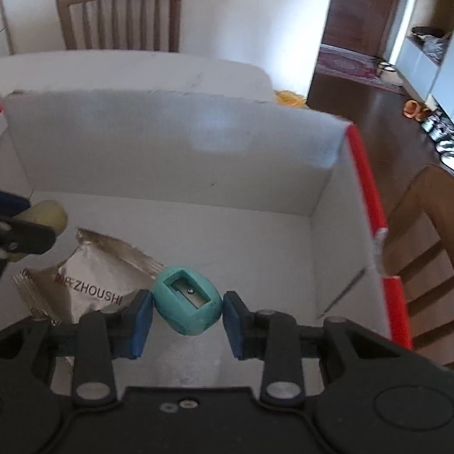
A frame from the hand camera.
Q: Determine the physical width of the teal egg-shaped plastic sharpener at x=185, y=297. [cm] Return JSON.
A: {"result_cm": 3.3}
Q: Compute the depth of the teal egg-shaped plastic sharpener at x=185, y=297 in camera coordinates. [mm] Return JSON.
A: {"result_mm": 143}
